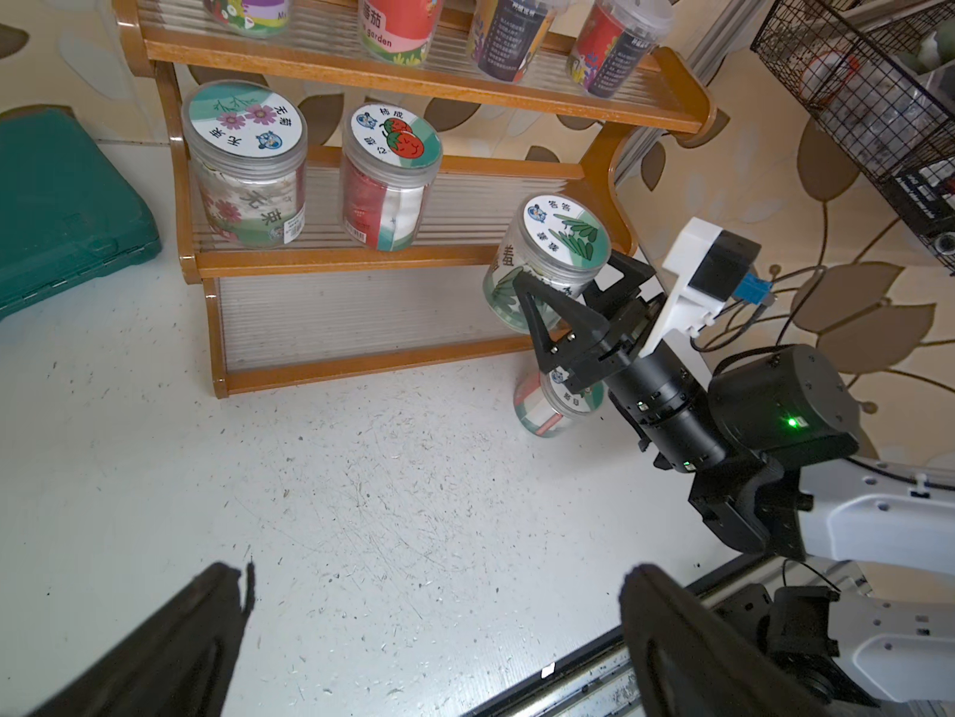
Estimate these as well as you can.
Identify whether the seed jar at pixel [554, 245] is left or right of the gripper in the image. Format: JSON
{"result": "right"}
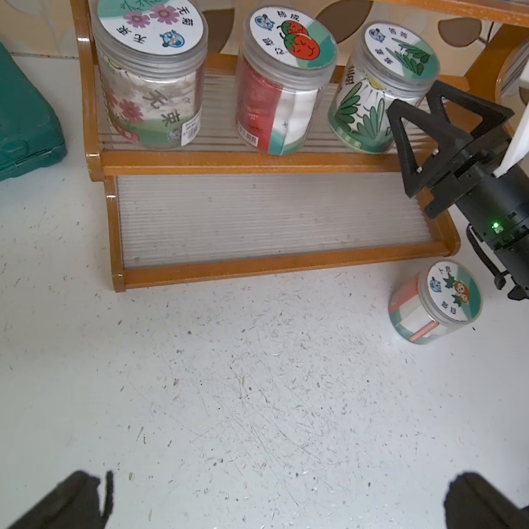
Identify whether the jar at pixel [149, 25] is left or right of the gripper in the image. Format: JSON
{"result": "left"}
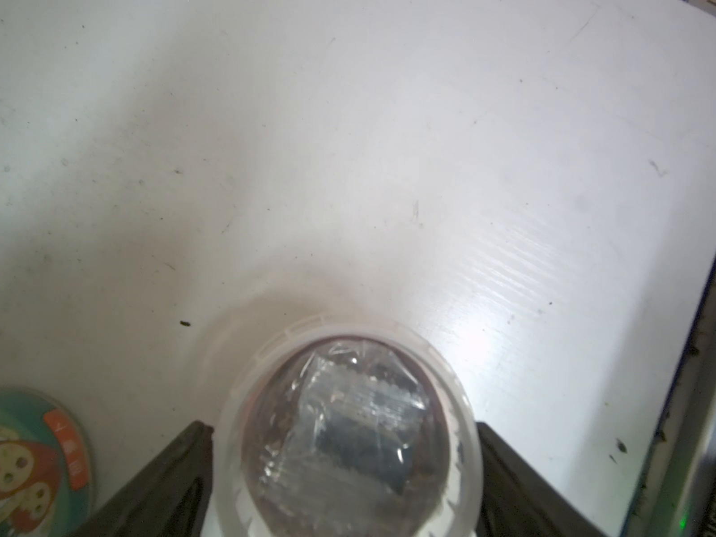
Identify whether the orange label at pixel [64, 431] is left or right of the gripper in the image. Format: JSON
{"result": "left"}
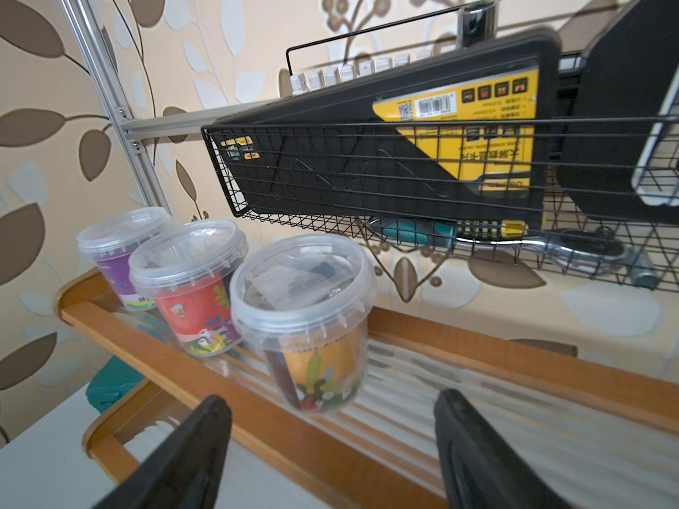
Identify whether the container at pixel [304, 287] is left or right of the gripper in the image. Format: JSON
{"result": "left"}
